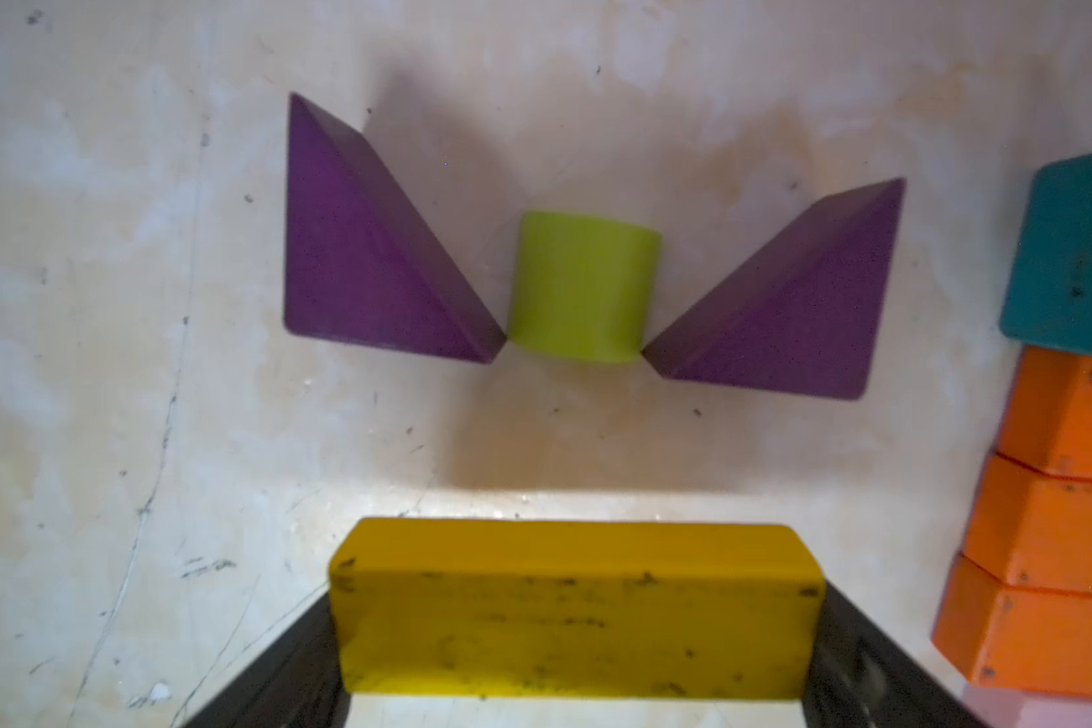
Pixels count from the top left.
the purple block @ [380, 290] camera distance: 9.0 cm
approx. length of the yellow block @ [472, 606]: 9.1 cm
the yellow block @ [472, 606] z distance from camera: 8.2 cm
